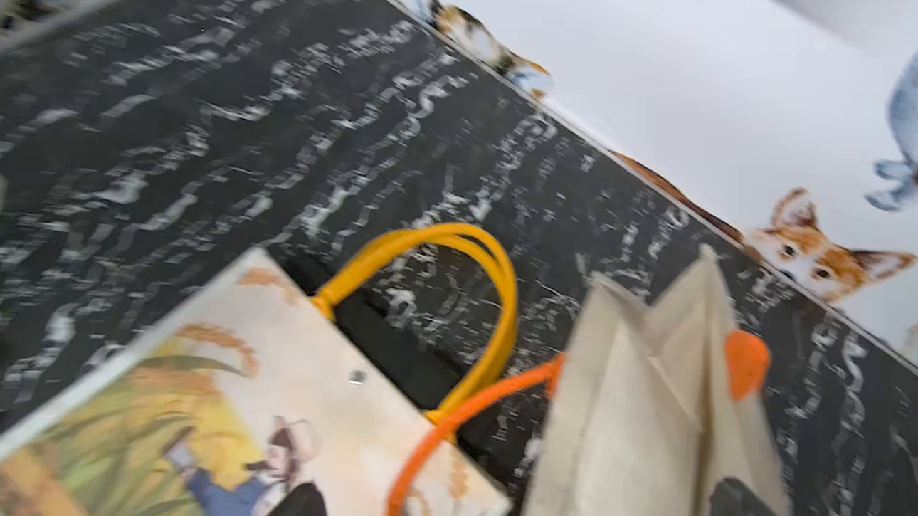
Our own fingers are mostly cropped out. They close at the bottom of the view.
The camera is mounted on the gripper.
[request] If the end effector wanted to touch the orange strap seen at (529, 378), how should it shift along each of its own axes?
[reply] 0.4cm right, then 19.7cm down, then 24.8cm forward.
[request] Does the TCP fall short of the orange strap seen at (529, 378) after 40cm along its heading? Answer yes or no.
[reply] No.
